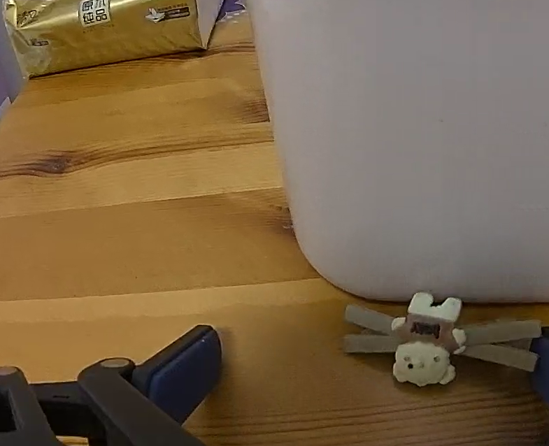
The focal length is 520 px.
I want to know how far pixel (229,229) is from the camera. I need it in inches. No need to be exact.
Answer: Pixel (229,229) sits about 8 inches away.
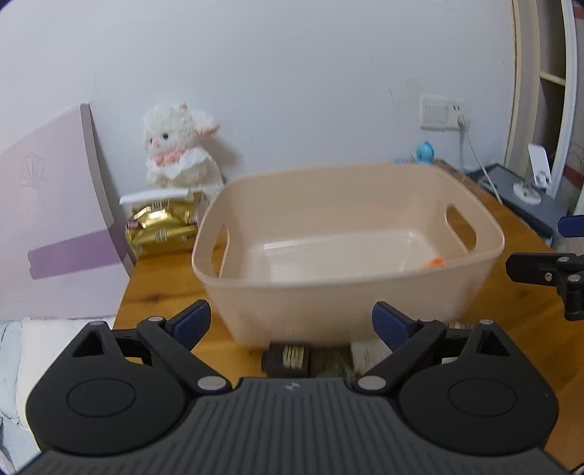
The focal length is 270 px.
I want to know how far pixel (177,321) is from the camera. I need it in inches. No need to be exact.
Answer: Pixel (177,321) sits about 4 inches away.
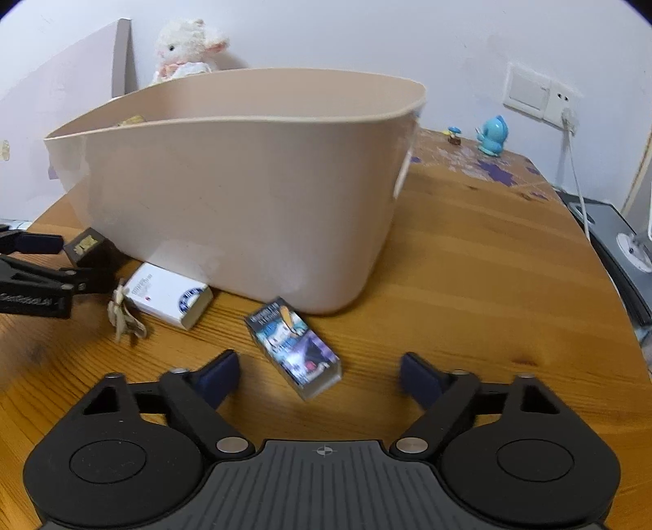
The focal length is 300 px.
I want to know how far pixel (373,305) is from the camera. I need it in inches. No need to be exact.
Answer: Pixel (373,305) sits about 7 inches away.
